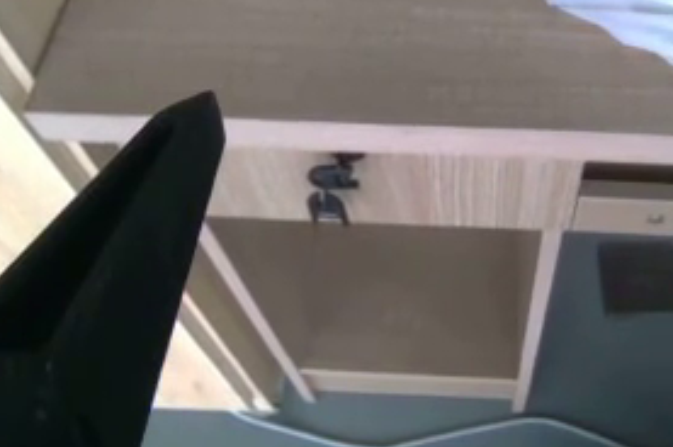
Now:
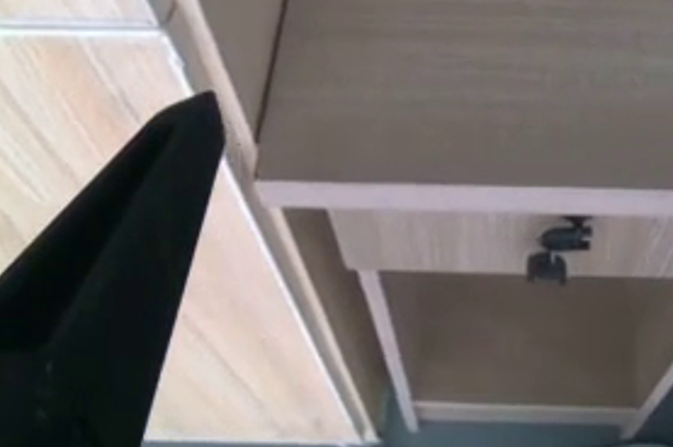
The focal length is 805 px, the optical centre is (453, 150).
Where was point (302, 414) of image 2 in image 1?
[179, 377]
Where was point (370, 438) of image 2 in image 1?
[262, 406]
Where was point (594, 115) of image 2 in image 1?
[353, 57]
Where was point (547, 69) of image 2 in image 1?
[319, 15]
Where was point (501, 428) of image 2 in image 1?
[395, 400]
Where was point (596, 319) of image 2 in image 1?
[486, 293]
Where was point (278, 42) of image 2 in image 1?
out of view
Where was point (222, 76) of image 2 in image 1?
out of view
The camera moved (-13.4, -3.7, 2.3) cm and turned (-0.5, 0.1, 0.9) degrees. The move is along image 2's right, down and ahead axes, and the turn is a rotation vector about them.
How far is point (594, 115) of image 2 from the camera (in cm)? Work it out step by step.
Match in image 1: (353, 57)
Lens distortion: small
Corrected for the turn = (353, 57) rotated by (0.5, -0.1, -0.9) degrees = (350, 51)
Parallax in x = 350 - 594 = -244 px
Pixels from centre = 350 - 453 = -103 px
Depth = (focal length × move right - pixels from centre × move ahead) / parallax = (805 × (-13.4) - (-103) × 2.3) / (-244) = (-10787 - (-236.9)) / (-244) = -10550.1 / (-244) = 43.2 cm
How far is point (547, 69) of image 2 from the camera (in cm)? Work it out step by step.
Match in image 1: (319, 15)
Lens distortion: small
Corrected for the turn = (319, 15) rotated by (0.5, -0.1, -0.9) degrees = (315, 10)
Parallax in x = 315 - 547 = -232 px
Pixels from centre = 315 - 453 = -138 px
Depth = (focal length × move right - pixels from centre × move ahead) / parallax = (805 × (-13.4) - (-138) × 2.3) / (-232) = (-10787 - (-317.4)) / (-232) = -10469.6 / (-232) = 45.1 cm
